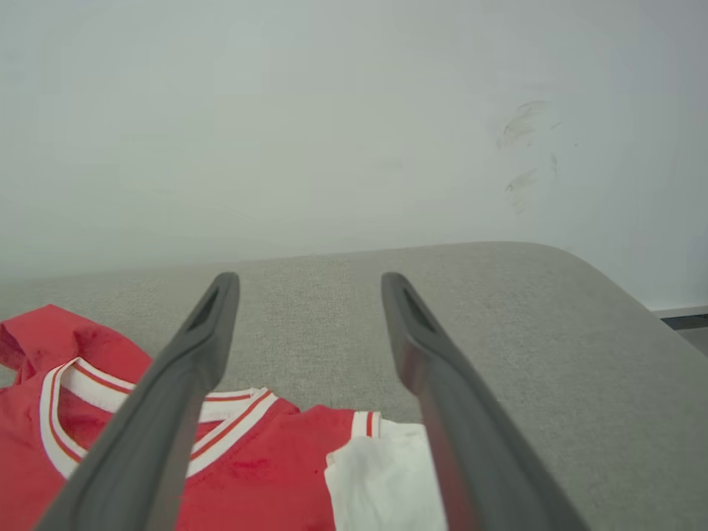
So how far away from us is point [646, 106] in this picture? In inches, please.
22.6 inches
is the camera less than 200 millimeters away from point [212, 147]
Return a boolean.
False
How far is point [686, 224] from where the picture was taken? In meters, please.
0.690 meters
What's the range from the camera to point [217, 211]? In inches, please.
22.7 inches
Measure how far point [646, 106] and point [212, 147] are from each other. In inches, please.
25.7 inches
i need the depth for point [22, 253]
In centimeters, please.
57.3 centimeters
